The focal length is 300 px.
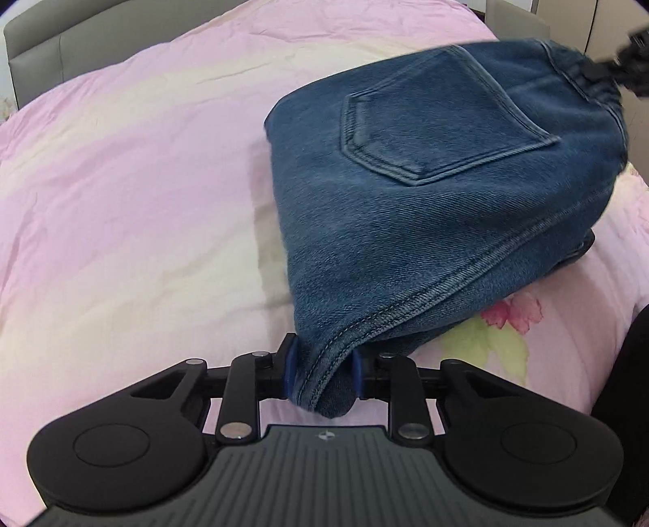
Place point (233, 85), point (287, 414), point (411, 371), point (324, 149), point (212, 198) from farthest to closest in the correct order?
point (233, 85) > point (212, 198) > point (324, 149) > point (287, 414) > point (411, 371)

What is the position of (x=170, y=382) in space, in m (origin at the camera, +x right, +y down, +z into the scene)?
(-0.051, 0.036, 0.083)

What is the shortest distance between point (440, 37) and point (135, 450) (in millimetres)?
935

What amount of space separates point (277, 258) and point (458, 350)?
5.83 inches

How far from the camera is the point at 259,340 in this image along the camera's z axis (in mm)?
191

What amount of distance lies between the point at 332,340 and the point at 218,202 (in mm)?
193

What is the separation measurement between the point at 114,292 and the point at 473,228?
26.1 centimetres

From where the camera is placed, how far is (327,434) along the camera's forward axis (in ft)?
0.198

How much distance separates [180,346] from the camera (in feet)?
0.606

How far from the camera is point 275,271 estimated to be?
22.2 cm

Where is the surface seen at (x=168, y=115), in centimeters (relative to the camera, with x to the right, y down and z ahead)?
(-23.3, -22.8, 35.4)

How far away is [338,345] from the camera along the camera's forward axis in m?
0.122

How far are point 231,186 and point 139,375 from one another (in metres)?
0.188

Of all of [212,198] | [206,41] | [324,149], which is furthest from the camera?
[206,41]

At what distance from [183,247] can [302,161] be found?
0.400 feet

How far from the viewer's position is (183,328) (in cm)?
19.2

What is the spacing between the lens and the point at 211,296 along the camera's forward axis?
208mm

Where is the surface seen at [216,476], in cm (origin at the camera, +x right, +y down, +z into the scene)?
(-2.1, 3.9, 4.5)

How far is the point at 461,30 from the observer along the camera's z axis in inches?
24.37

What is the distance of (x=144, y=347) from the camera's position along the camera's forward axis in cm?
18.2

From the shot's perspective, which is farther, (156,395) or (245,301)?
(245,301)

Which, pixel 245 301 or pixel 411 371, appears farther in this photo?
pixel 245 301

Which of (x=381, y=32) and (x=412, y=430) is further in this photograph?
(x=381, y=32)
